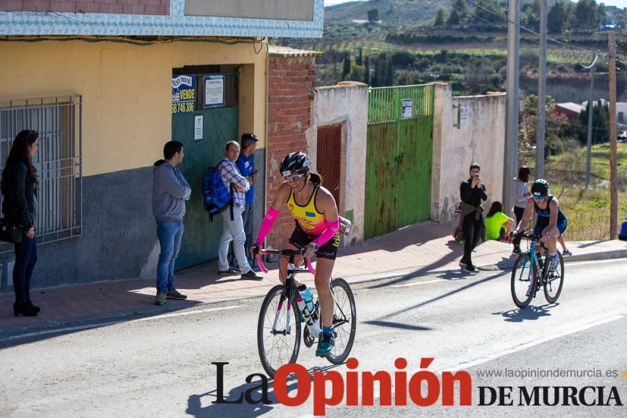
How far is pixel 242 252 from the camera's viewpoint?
12.7 metres

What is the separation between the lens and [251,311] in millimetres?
10664

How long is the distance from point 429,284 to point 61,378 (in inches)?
290

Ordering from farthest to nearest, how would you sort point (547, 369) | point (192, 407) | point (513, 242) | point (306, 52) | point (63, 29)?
point (306, 52) > point (513, 242) > point (63, 29) > point (547, 369) > point (192, 407)

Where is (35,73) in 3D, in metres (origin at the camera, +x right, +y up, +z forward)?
(-3.15, 1.54, 10.43)

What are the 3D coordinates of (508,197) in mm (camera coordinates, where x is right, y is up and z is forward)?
(4342, 265, 20500)

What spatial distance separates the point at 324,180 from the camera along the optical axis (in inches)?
645

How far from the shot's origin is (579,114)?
73.2 m

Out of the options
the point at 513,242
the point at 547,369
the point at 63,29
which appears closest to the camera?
the point at 547,369

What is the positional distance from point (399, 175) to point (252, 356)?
35.4ft

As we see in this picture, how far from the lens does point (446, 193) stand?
67.3 ft

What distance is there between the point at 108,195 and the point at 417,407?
5863mm

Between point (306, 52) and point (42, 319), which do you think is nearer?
point (42, 319)

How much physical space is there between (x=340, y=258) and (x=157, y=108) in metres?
4.67

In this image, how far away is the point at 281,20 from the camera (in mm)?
13672

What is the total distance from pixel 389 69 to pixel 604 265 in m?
55.2

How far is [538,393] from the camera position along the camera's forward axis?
7.67 metres

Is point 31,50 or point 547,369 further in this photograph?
point 31,50

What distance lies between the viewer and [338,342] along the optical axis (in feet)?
27.7

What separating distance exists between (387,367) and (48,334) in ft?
10.8

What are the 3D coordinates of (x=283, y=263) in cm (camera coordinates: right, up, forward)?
(-25, -46, 785)

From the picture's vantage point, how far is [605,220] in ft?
122

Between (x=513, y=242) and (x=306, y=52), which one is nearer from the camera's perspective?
(x=513, y=242)
